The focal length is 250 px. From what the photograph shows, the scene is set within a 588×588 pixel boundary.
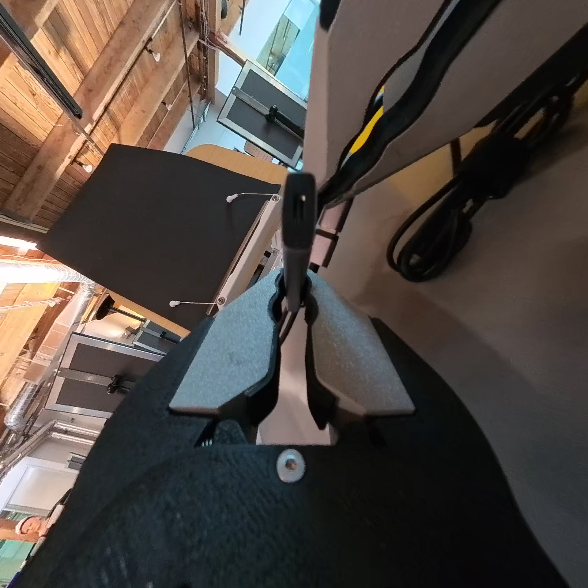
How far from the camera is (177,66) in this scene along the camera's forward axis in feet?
15.472

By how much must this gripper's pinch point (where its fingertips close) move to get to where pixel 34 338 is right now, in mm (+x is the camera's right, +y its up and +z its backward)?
(-5258, -910, -4839)

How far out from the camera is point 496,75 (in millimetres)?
73

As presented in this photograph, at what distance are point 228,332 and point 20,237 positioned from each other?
13.723 feet

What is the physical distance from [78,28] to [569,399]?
4964 millimetres

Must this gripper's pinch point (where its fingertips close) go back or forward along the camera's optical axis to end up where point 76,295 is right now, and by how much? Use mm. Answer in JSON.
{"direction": "forward", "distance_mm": 4417}

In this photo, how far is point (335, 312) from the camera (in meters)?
0.098

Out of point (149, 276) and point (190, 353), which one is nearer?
point (190, 353)

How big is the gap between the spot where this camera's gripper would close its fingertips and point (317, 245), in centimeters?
2.6

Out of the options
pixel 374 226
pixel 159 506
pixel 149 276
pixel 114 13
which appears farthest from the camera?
pixel 114 13

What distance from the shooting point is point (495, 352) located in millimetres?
111

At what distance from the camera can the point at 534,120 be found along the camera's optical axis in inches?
5.65

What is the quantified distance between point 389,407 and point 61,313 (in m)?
6.174

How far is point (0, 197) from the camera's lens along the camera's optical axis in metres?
3.028

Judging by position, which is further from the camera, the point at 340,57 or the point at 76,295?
the point at 76,295

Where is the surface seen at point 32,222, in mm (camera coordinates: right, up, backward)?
(-3880, 1067, -3667)

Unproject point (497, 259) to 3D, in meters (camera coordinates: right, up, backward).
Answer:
(0.107, 0.018, -0.130)

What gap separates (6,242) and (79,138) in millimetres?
2099

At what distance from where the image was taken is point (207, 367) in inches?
2.97

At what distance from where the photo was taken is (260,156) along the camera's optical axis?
9.020ft

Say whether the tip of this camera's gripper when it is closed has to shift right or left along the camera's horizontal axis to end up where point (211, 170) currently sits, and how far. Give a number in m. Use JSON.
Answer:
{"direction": "left", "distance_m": 0.155}

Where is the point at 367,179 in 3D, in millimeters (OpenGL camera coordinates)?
(31, 48, -104)

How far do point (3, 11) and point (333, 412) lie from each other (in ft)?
11.446

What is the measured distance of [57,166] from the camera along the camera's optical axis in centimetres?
326.2

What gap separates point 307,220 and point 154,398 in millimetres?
63

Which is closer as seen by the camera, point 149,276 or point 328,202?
point 328,202

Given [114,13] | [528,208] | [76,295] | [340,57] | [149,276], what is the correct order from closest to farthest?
[340,57], [528,208], [149,276], [114,13], [76,295]
